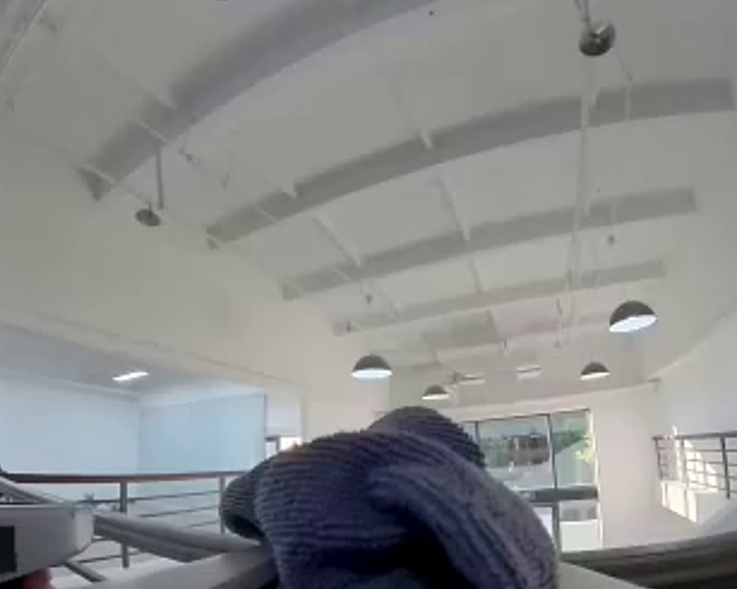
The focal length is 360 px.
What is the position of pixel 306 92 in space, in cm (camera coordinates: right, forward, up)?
(-42.7, 244.3, 139.8)

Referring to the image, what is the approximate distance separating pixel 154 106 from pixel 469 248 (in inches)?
123.01

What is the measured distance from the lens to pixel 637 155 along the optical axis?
108.45 inches

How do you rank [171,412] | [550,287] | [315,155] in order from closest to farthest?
[315,155] < [550,287] < [171,412]

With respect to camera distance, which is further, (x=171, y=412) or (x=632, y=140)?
(x=171, y=412)

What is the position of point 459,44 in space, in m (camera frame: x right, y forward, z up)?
(0.544, 2.124, 1.590)

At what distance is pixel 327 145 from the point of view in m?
2.923

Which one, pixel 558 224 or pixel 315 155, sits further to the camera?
pixel 558 224

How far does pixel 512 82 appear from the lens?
235.3cm

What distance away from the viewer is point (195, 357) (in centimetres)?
357.0

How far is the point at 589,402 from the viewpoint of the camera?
5.392m

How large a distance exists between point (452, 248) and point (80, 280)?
357.6 centimetres

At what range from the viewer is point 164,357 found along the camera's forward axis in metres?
3.252

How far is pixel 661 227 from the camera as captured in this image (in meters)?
3.458

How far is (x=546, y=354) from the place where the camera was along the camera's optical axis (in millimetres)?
6018

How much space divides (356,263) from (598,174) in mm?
2731

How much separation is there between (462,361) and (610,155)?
4.507 metres

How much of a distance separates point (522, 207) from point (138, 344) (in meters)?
3.890

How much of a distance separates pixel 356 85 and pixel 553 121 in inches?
56.99

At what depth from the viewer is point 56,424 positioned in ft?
16.830

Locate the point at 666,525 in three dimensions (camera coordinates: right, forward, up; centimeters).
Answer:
(498.6, 413.8, -356.4)

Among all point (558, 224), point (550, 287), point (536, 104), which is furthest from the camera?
point (550, 287)
